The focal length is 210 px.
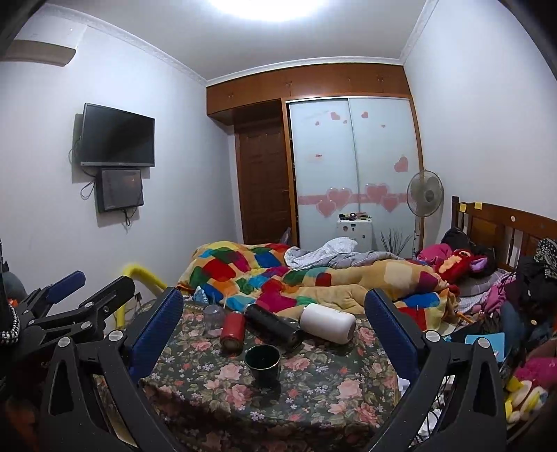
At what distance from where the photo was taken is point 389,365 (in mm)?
417

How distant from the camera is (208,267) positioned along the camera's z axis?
42.54 inches

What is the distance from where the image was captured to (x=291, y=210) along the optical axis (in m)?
2.416

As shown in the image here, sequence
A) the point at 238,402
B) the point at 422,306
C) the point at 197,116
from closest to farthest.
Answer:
1. the point at 238,402
2. the point at 422,306
3. the point at 197,116

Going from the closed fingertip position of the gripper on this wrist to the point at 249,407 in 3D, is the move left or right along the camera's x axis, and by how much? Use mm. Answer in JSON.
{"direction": "left", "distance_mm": 44}

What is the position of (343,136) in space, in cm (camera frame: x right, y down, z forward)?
(78.7, -103.1, 211.9)

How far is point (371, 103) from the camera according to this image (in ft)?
6.328

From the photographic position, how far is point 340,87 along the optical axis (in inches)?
77.22

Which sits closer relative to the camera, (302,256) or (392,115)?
(302,256)

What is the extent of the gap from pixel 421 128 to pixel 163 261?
9.741 feet

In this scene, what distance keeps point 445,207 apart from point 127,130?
8.994 feet

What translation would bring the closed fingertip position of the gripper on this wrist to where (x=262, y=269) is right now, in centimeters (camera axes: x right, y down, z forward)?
(-5.5, 19.3, 111.9)

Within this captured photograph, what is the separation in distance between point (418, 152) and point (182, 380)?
2.689 meters

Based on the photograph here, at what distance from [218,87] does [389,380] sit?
10.302 ft

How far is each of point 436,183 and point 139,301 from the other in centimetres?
271.9

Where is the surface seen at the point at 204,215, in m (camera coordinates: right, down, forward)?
(-0.794, -0.171, 2.473)

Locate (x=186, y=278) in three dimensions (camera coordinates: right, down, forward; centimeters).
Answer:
(-47.5, 27.1, 112.4)

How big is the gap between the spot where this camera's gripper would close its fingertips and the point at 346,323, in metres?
0.413

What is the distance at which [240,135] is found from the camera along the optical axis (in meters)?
3.038

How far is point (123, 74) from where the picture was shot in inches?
42.56

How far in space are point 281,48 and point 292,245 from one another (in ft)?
7.561

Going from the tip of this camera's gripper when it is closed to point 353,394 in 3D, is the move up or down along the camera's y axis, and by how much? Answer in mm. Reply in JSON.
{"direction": "down", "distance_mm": 294}

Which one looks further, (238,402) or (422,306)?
(422,306)

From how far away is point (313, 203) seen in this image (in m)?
2.365

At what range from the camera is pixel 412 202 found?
159.8 cm

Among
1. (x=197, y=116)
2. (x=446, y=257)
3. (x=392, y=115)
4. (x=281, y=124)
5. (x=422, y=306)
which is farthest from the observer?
(x=281, y=124)

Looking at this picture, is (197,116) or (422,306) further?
(197,116)
